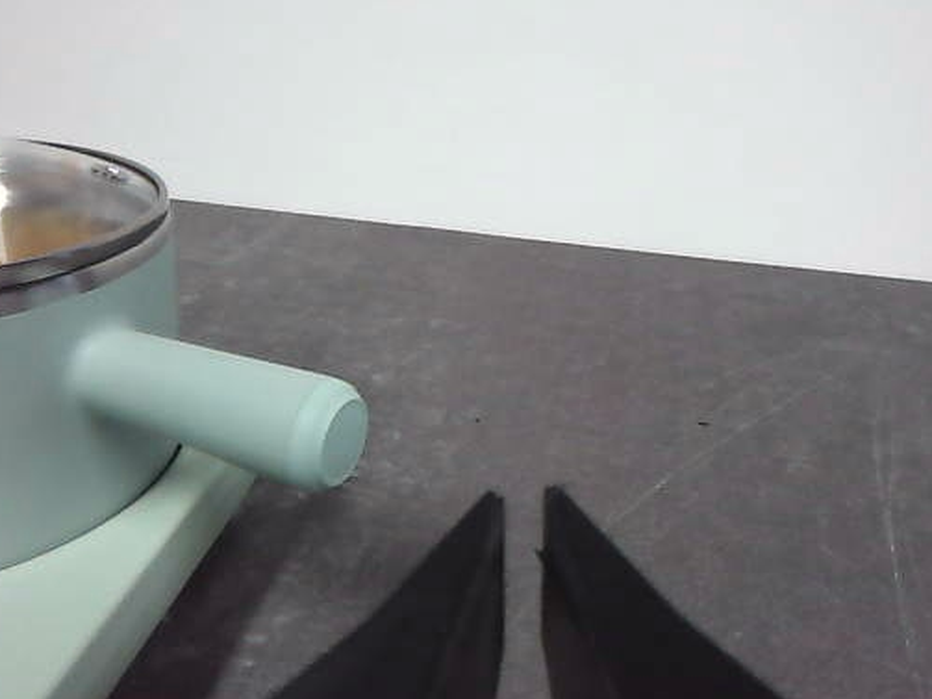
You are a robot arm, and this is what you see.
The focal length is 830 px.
Query: After mirroring the image left-to-right, would the lid sit to the right or left of the pot handle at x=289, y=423?
Result: right
Query: If a pan meant to centre the lid went the right way but far too far, which edge of the view would the lid drift toward, left or right?
Result: right
Query: If the pot handle gets towed away from the middle of the image, which side goes first, left or right?
Result: left
